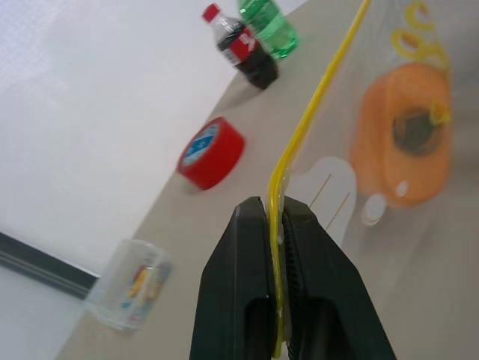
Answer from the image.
Input: Measure the width of the red tape roll seen at <213, 151> from the image.
A: 9.7 cm
B: 5.9 cm
Output: A
Input: What's the distance to the red tape roll seen at <213, 151> from the camera position?
A: 65.9 cm
B: 40.3 cm
Output: B
